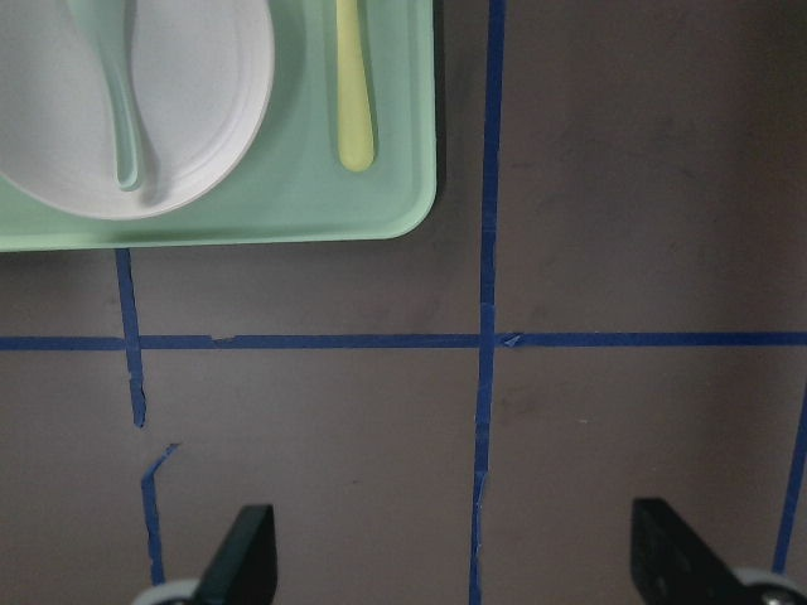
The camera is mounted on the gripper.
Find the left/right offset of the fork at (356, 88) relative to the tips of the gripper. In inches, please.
1.7 in to the left
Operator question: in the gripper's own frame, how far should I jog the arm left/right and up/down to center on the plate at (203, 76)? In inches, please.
5.4 in to the left; 6.9 in up
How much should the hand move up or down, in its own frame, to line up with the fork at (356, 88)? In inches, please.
6.6 in up
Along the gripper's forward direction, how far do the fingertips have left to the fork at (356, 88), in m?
about 0.213 m
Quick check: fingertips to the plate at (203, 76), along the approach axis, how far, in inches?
about 8.4 in
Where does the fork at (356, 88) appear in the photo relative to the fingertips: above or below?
above
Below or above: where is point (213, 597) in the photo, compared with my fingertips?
below
